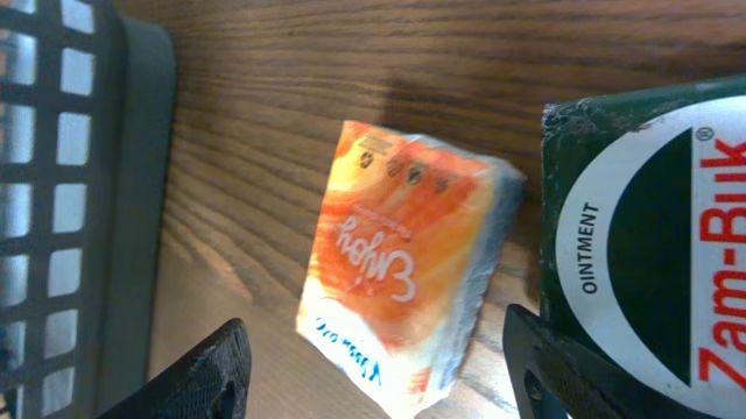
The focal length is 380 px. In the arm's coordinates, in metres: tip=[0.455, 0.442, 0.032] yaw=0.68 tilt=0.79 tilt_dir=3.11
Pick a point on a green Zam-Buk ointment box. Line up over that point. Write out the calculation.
Green Zam-Buk ointment box: pixel (653, 246)
Spot straight below the gripper: (382, 340)
Offset right in the image ≈ 0.058 m
Offset up in the image ≈ 0.026 m
Image right, in the arm's axes = (cos(yaw), sin(yaw)) = (cos(0.68), sin(0.68)) = (0.778, 0.629)
Image up, in the arm's axes = (-sin(yaw), cos(yaw)) = (-0.629, 0.778)
Move = offset right × image right + offset up × image up = 0.058 × (0.778, 0.629) + 0.026 × (-0.629, 0.778) = (0.029, 0.057) m
Target = tip + move = (0.455, 0.442) + (0.029, 0.057) = (0.484, 0.499) m
Length of the move = √(0.029² + 0.057²) = 0.064 m
Already lined up (within 0.02 m)? 0.064 ≥ 0.02, so no
